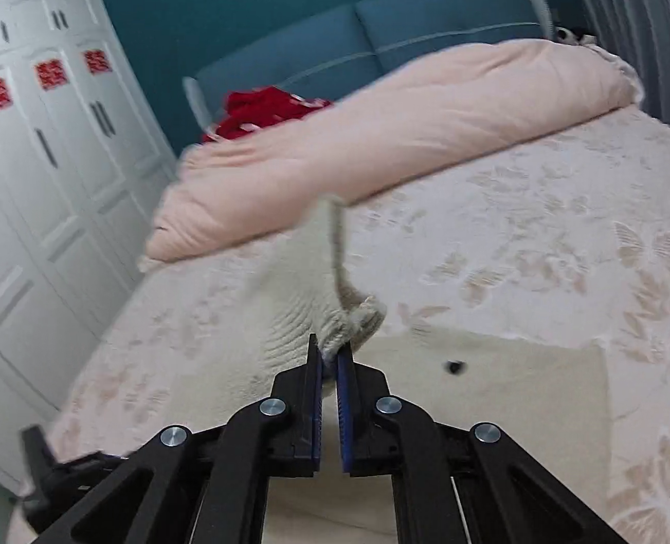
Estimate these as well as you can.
Which is closer to the camera if you compare the point at (202, 258) and the point at (115, 275)? Tell me briefly. -> Should be the point at (202, 258).
Estimate the distance from the camera to the point at (303, 213). Round it. Tell me briefly. -> I'd estimate 29 in.
Distance, the point at (202, 258) to the point at (96, 342)? Round it. Tell me briefly. -> Just about 33 in.
